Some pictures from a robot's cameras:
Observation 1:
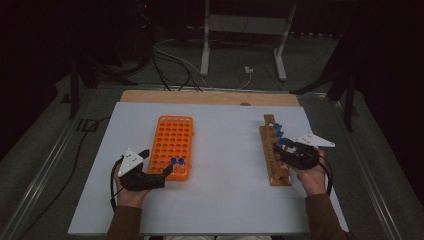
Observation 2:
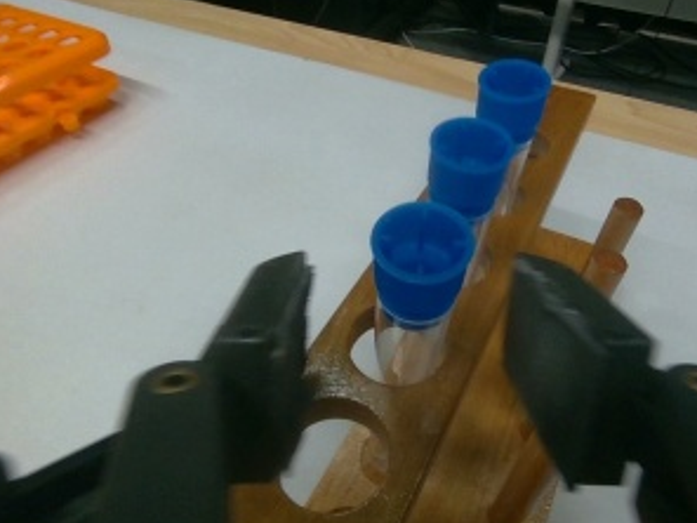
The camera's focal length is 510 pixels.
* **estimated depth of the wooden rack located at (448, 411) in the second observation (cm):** 10.4
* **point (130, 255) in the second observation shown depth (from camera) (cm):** 26.0
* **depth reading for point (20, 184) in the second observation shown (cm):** 30.5
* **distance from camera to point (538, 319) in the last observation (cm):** 8.3
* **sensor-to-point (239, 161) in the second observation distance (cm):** 31.3
